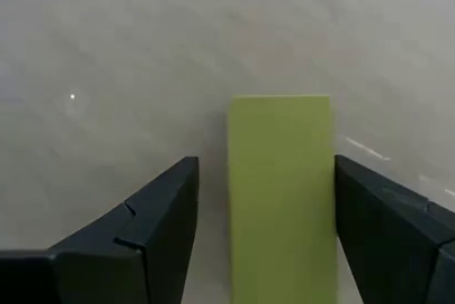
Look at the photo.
Question: Which way is the green block @ column 279, row 195 from the hand, and how far along each of the hand's axes (inches)? Reply in plain English.
Answer: To touch the green block @ column 279, row 195, the robot must shift its gripper 0.0 inches right, 0.0 inches down and 0.4 inches back.

